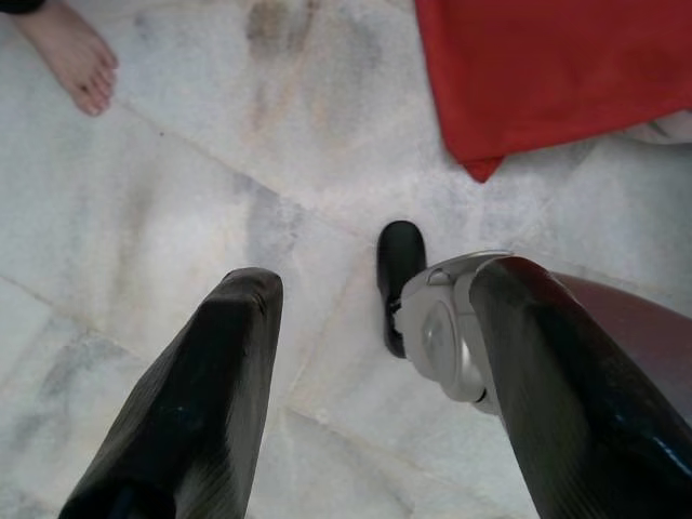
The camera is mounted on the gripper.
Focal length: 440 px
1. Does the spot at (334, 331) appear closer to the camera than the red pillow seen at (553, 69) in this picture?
no
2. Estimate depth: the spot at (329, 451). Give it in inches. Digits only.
25.3
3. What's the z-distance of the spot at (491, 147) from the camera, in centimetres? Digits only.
53.9
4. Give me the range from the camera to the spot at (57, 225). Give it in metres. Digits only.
0.647
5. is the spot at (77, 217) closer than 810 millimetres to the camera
yes
